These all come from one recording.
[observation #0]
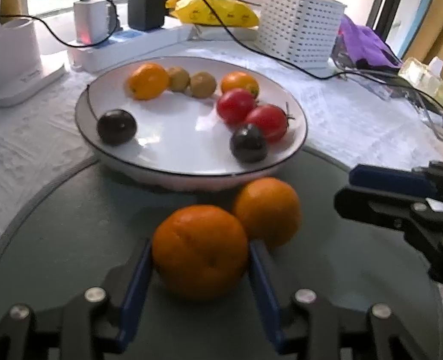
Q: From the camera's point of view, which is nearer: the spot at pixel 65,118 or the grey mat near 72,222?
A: the grey mat near 72,222
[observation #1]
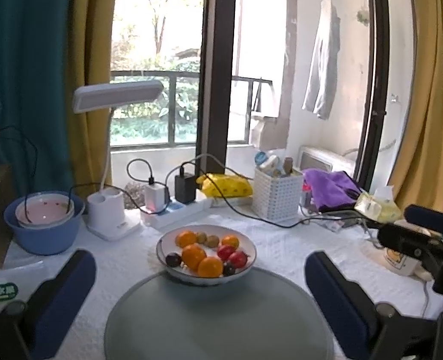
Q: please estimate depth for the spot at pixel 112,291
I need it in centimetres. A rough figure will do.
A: 36cm
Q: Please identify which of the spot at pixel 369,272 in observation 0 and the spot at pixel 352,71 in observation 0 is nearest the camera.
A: the spot at pixel 369,272 in observation 0
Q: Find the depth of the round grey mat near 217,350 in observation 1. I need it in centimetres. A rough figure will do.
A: 28cm
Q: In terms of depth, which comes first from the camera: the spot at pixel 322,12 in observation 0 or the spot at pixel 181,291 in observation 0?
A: the spot at pixel 181,291 in observation 0
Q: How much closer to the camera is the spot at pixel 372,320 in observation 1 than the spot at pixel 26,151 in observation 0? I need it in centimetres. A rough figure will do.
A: 10cm
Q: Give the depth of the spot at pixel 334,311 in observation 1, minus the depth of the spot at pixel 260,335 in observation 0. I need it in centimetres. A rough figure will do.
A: -3cm
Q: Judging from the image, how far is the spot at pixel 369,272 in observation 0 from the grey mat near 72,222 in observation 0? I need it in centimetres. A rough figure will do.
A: 19cm
